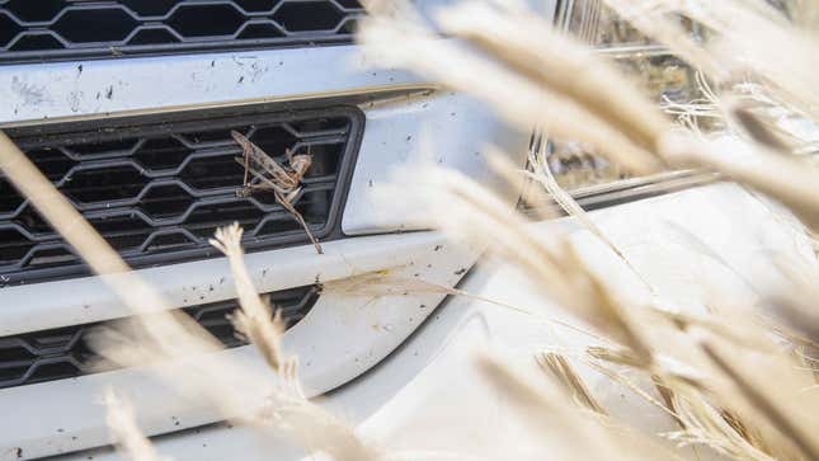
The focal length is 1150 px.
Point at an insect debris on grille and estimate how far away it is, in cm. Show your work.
Pixel: (274, 177)
Endpoints: (231, 131), (323, 253)
Size in the image = sqrt((323 - 231)^2 + (253 - 131)^2) = 153 px
True size ≈ 7.9 cm
Depth = focal length * true size / size in the image = 1150 * 7.9 / 153 = 59.4 cm
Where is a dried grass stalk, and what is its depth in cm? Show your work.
Pixel: (569, 380)
Endpoints: (542, 353), (603, 414)
Size in the image = sqrt((603 - 542)^2 + (414 - 353)^2) = 86 px
True size ≈ 4.1 cm
Depth = focal length * true size / size in the image = 1150 * 4.1 / 86 = 54.8 cm
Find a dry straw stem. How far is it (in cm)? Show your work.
Pixel: (498, 88)
Endpoints: (363, 22), (655, 161)
Size in the image = sqrt((655 - 363)^2 + (161 - 22)^2) = 323 px
True size ≈ 12.6 cm
Depth = focal length * true size / size in the image = 1150 * 12.6 / 323 = 44.9 cm
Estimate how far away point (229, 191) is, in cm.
59.1
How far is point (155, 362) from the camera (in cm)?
57.1
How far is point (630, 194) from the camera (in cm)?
62.1
